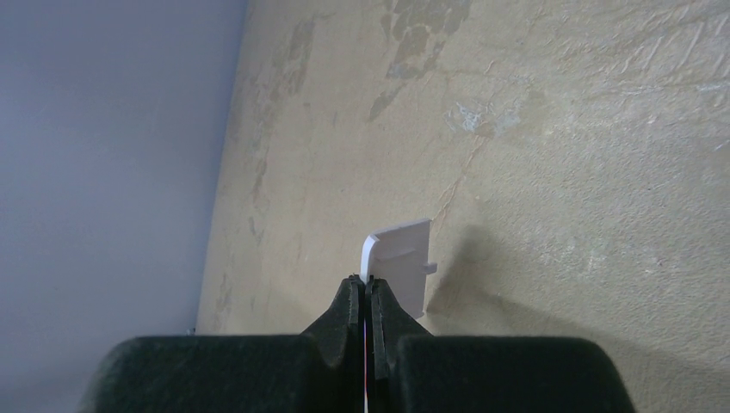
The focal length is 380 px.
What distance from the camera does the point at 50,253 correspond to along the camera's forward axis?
59.7 centimetres

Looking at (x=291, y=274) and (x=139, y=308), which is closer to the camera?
(x=291, y=274)

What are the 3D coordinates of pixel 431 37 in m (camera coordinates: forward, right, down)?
(0.199, 0.032, -0.093)

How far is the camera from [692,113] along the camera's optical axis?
9.9 centimetres

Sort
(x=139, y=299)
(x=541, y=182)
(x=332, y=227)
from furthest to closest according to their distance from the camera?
(x=139, y=299) → (x=332, y=227) → (x=541, y=182)

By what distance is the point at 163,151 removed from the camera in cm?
66.4

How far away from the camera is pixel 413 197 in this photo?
19.5 centimetres

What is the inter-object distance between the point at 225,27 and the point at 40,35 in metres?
0.277

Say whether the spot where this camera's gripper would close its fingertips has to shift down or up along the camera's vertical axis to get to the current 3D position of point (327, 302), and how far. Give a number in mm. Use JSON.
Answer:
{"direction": "down", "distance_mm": 37}

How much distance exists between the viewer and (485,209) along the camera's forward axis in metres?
0.154

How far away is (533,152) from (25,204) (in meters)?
0.742

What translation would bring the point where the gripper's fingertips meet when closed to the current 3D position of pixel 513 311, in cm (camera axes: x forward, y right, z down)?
(-1.2, 5.4, 1.1)

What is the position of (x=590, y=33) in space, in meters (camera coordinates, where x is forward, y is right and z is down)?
(0.125, 0.074, -0.061)

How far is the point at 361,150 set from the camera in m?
0.249

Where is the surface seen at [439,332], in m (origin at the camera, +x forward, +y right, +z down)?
(0.166, 0.030, 0.054)

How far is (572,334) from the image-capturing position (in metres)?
0.118

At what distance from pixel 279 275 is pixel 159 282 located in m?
0.455

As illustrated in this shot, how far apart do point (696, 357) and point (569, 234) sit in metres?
0.045

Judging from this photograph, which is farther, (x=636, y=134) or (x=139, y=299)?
(x=139, y=299)

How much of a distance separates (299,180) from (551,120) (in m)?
0.242

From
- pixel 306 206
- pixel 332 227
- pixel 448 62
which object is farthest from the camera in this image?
pixel 306 206

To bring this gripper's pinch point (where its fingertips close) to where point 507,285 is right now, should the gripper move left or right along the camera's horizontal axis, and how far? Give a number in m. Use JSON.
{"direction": "right", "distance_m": 0.053}

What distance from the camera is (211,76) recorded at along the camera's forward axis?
690mm

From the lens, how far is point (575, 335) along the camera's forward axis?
0.117 metres

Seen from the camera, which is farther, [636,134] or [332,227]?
[332,227]

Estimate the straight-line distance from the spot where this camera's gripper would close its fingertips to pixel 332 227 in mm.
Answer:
124
